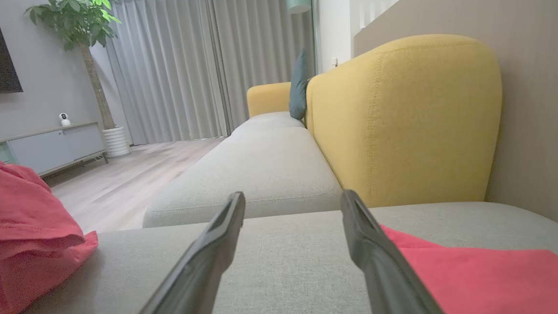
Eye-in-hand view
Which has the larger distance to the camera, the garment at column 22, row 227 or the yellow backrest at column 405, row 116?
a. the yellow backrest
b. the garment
a. the yellow backrest
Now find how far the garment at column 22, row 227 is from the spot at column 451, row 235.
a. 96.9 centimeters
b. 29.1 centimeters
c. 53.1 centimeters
c. 53.1 centimeters
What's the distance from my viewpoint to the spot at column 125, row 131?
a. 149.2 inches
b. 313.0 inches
a. 149.2 inches
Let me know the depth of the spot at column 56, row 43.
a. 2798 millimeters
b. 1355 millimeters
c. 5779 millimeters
a. 2798 millimeters
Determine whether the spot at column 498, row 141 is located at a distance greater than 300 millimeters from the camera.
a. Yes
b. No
a. Yes
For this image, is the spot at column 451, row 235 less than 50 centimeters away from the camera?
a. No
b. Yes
b. Yes
